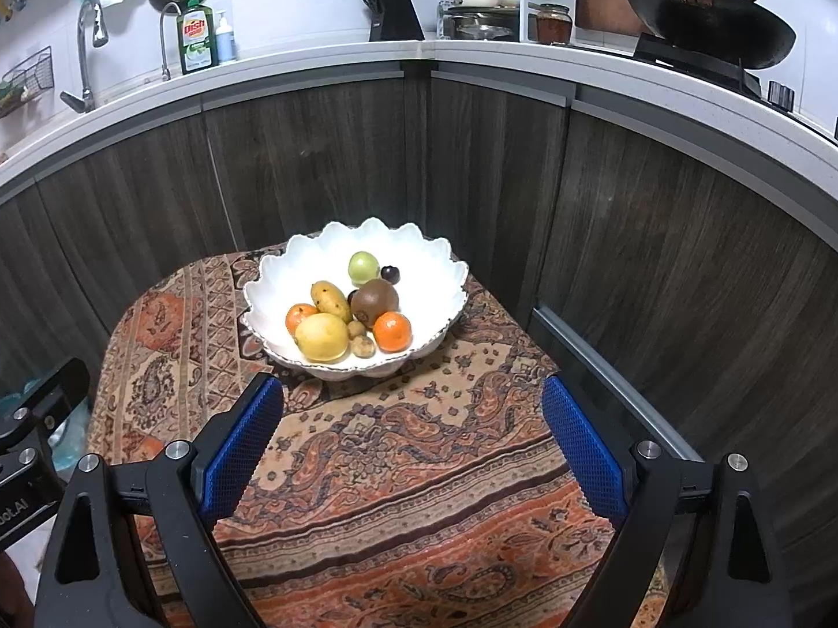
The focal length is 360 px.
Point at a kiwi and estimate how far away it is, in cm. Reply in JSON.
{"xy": [376, 303], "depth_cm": 42.3}
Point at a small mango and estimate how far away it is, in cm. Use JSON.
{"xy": [330, 300], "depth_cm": 43.5}
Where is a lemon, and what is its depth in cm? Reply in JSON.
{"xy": [322, 337], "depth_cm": 37.6}
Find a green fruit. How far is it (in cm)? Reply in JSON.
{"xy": [364, 268], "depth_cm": 49.8}
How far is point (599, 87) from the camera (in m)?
0.313
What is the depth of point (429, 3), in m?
0.994
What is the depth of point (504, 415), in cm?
34.6
